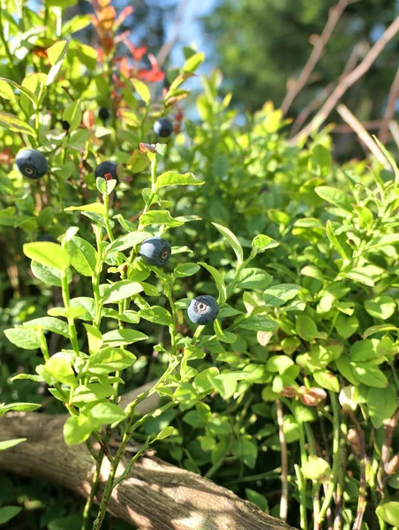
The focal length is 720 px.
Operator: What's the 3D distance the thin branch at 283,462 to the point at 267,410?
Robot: 21 millimetres
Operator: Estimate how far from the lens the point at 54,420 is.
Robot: 246 millimetres
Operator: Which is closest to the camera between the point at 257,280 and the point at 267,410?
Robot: the point at 257,280
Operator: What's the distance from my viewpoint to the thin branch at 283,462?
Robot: 226 millimetres
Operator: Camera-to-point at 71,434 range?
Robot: 167 millimetres
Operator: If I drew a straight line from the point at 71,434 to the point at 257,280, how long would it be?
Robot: 65 millimetres
